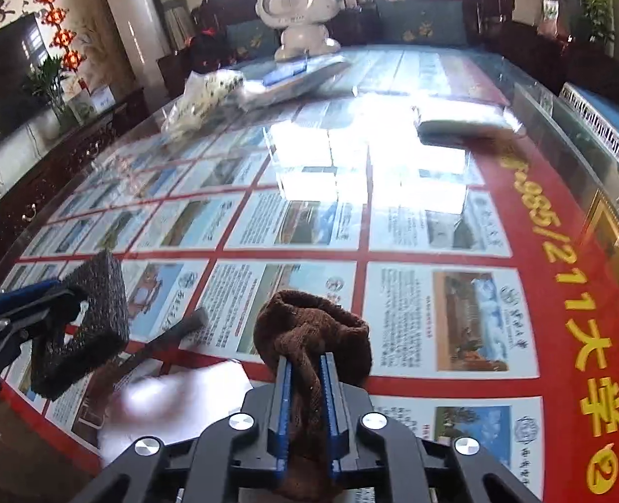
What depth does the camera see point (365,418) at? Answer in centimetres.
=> about 7.0 cm
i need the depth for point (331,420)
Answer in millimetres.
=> about 71 mm
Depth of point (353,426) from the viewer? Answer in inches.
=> about 2.8 in
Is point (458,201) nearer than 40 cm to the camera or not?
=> yes
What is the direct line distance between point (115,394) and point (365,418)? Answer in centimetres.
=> about 16.0 cm
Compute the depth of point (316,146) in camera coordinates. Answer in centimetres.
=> about 31.1 cm
